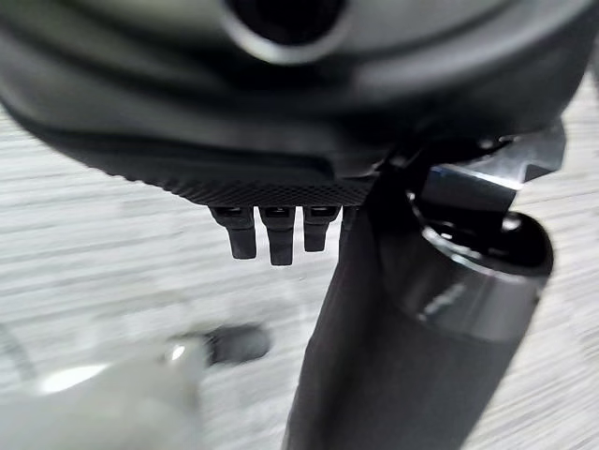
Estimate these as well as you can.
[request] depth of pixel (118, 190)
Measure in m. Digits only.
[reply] 0.538
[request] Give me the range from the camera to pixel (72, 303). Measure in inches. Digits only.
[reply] 20.1
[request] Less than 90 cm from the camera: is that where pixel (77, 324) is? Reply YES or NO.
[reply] YES.
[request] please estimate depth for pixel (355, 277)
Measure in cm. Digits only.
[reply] 7.7
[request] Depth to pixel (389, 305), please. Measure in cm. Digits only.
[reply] 6.8
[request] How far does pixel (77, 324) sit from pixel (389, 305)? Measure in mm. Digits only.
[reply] 641
